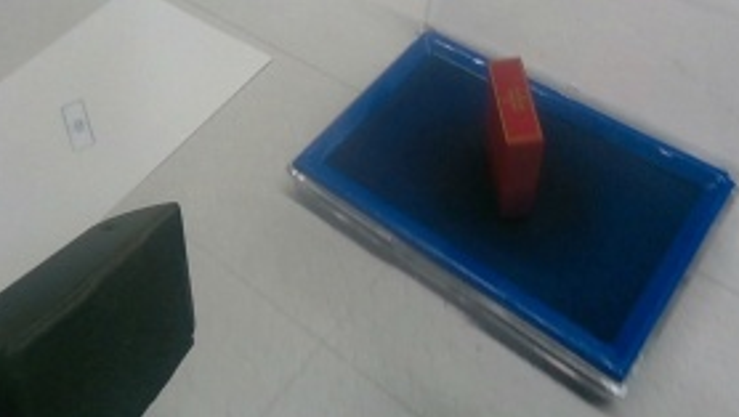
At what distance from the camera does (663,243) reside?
178 mm

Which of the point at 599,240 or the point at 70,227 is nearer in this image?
the point at 599,240

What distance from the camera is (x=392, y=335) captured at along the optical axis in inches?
7.64

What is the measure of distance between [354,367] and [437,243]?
0.049m

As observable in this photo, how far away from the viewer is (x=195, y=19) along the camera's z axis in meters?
0.290

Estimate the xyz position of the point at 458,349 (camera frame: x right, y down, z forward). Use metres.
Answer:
(0.029, 0.046, 0.188)

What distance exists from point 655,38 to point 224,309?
0.189 metres

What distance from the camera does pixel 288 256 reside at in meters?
0.216

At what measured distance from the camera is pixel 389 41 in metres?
0.262

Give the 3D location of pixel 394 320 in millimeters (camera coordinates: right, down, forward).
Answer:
(9, 38, 197)

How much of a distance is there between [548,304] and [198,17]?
0.722 feet

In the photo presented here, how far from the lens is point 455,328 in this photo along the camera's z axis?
7.54 inches

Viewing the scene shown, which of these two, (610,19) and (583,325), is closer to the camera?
(583,325)

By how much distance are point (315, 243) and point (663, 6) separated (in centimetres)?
15.5

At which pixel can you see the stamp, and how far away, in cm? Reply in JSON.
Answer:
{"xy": [514, 134], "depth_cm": 15.7}

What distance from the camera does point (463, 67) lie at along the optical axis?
0.228 meters

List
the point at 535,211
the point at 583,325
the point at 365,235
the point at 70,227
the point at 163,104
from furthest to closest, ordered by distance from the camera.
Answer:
the point at 163,104 → the point at 70,227 → the point at 365,235 → the point at 535,211 → the point at 583,325

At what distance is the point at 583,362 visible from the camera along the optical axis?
0.167 m

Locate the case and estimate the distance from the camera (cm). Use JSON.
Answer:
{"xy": [602, 269], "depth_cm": 17.7}
